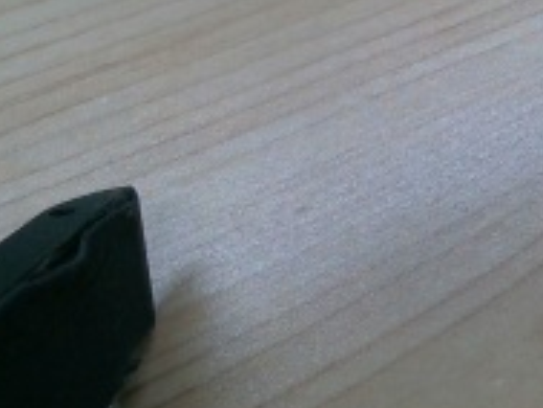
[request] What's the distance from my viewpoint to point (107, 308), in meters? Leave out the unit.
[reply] 0.081
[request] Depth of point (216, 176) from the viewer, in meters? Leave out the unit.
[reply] 0.113
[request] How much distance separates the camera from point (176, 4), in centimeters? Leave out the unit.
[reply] 13.0
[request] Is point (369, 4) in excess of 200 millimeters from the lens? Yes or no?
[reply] no
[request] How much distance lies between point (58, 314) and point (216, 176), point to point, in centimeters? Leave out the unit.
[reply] 4.6
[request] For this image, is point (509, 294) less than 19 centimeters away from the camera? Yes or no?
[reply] yes
